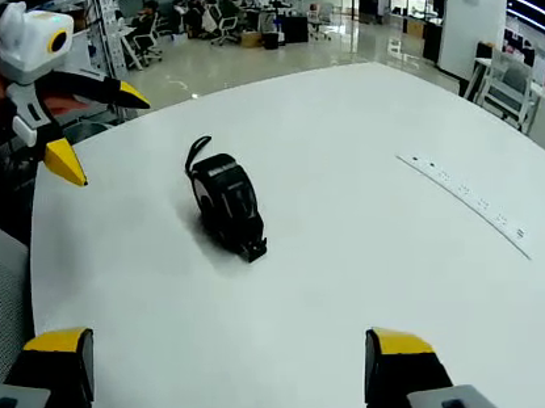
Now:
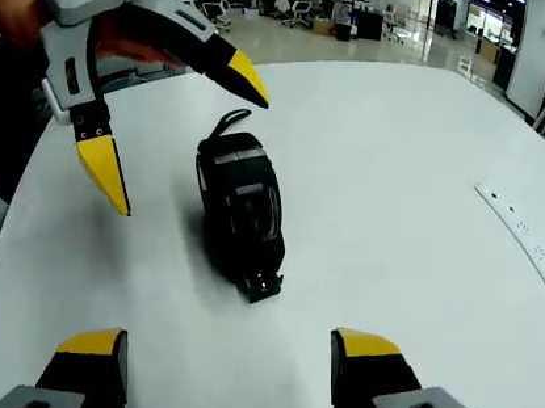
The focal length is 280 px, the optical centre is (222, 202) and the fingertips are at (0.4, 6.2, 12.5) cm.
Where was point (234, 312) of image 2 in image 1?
[239, 271]
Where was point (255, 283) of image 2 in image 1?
[249, 248]
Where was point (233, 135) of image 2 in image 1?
[215, 156]
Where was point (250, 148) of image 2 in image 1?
[229, 163]
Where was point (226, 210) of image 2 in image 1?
[223, 202]
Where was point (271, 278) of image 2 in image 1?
[258, 243]
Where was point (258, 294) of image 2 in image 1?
[253, 255]
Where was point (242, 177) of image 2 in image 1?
[229, 180]
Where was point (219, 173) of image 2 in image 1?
[214, 181]
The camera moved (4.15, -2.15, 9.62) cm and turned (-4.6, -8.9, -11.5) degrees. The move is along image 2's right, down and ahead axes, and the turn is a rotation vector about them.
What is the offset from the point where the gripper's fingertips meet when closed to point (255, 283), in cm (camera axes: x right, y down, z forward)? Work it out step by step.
Match in image 1: (249, 248)
Lens distortion: small
Without the rotation = (249, 248) rotated by (4.6, 8.9, 11.5) degrees = (285, 235)
Disparity in y = 235 - 283 = -48 px
Pixels from centre = 235 - 202 = 33 px
Depth = (focal length × move down - pixels from centre × move ahead) / disparity = (280 × (-2.15) - 33 × 9.62) / (-48) = (-602 - 317.46) / (-48) = -919.46 / (-48) = 19.2 cm
Right of the camera ≈ 2.4 cm
Down from the camera ≈ 5.7 cm
Offset = (right, down, depth) - fingertips = (2.4, 5.7, 19.2) - (0.4, 6.2, 12.5) = (2.0, -0.5, 6.7) cm
Between the fingers? no
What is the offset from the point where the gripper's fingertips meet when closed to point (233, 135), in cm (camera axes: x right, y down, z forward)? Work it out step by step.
Match in image 1: (215, 156)
Lens distortion: small
Without the rotation = (215, 156) rotated by (4.6, 8.9, 11.5) degrees = (271, 136)
Disparity in x = 271 - 233 = 38 px
Pixels from centre = 271 - 222 = 49 px
Depth = (focal length × move right - pixels from centre × move ahead) / disparity = (280 × 4.15 - 49 × 9.62) / 38 = (1162 - 471.38) / 38 = 690.62 / 38 = 18.2 cm
Right of the camera = (x - centre x) × depth / focal length = (233 - 222) × 18.2 / 280 = 0.7 cm
Down from the camera = (y - centre y) × depth / focal length = (135 - 202) × 18.2 / 280 = -4.4 cm
Offset = (right, down, depth) - fingertips = (0.7, -4.4, 18.2) - (0.4, 6.2, 12.5) = (0.3, -10.6, 5.7) cm
Between the fingers? no
